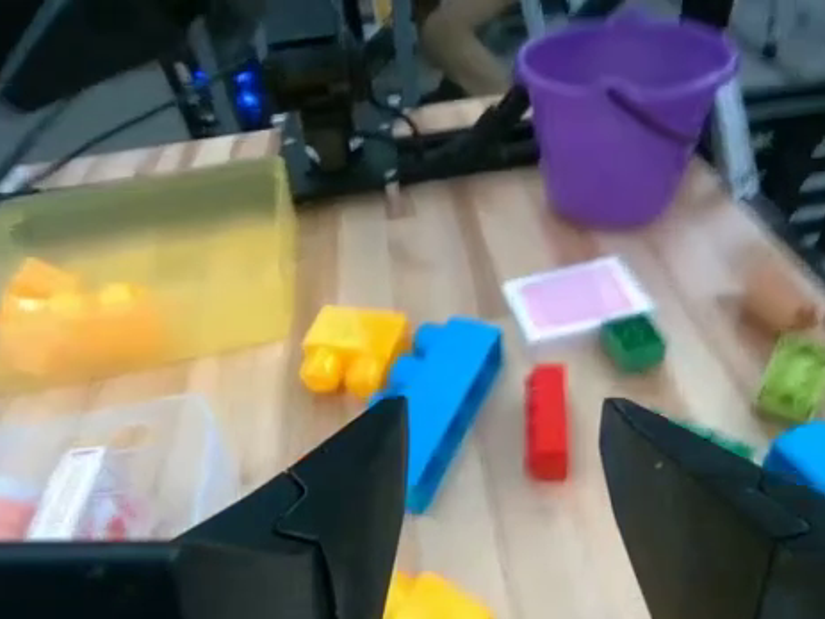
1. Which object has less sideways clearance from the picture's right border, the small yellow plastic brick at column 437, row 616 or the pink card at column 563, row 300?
the pink card
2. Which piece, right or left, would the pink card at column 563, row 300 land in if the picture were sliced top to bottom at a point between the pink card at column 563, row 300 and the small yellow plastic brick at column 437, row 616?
right
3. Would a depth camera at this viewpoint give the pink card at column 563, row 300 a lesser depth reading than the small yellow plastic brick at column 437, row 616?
no
